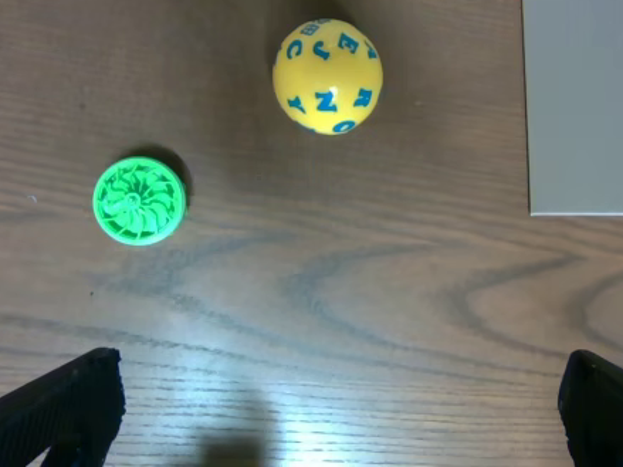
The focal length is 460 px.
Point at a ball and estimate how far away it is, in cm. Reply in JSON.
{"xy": [327, 70], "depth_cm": 24.7}
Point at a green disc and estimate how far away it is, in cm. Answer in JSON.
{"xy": [138, 196], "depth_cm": 26.6}
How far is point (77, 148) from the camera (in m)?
0.285
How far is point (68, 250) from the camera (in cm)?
28.4
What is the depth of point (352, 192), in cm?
31.4
